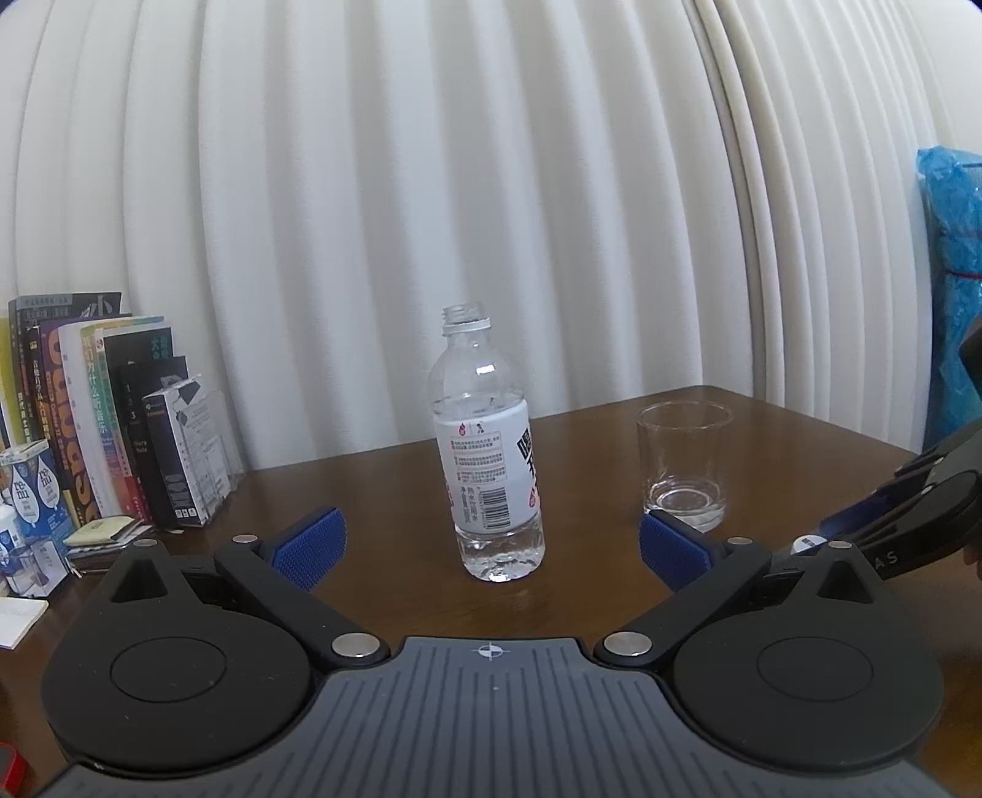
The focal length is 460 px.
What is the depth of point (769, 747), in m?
0.035
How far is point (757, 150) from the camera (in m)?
0.594
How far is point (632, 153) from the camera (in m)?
0.624
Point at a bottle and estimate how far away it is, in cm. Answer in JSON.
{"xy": [475, 397], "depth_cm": 26.2}
